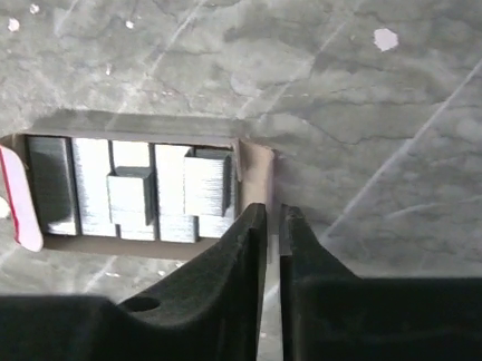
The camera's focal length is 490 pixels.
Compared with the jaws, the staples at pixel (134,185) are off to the left.
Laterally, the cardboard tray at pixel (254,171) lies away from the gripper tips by 0.7 cm to the left.
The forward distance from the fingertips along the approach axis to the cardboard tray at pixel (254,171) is 1.4 cm.
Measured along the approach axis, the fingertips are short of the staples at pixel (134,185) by 1.1 cm.
